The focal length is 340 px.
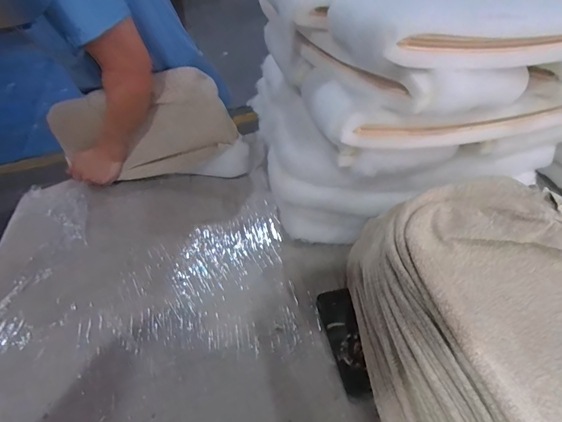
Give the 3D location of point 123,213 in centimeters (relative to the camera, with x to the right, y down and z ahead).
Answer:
(-36.1, 0.6, 78.8)

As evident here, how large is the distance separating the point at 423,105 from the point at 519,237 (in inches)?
7.72

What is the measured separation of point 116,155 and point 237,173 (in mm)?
293

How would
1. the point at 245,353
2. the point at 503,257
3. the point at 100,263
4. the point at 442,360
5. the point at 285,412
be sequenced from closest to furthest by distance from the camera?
1. the point at 442,360
2. the point at 503,257
3. the point at 285,412
4. the point at 245,353
5. the point at 100,263

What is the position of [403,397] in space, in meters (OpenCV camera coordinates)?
(0.136, 0.207, 0.382)

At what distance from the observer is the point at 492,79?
0.398 m

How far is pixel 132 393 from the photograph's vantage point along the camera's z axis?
534 mm

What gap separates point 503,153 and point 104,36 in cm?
64.8

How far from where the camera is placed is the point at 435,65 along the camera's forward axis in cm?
37.1

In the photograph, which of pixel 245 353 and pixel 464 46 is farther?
pixel 245 353

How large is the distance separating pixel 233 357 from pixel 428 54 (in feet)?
1.642

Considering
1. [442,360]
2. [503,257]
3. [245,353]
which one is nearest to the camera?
[442,360]

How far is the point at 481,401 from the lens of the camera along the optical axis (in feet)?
1.011

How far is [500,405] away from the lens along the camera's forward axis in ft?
0.978

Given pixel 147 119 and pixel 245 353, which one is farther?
pixel 147 119

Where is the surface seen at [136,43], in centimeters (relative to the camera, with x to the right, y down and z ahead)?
(-24.5, -28.3, 58.3)

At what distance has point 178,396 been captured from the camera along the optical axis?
0.519m

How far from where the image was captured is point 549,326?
0.372 metres

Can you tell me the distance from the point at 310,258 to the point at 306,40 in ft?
1.284

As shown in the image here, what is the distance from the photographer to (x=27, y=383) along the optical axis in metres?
0.541

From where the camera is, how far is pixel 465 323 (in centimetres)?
33.9

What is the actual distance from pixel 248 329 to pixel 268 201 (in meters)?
0.319

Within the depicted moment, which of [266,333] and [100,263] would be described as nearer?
[266,333]
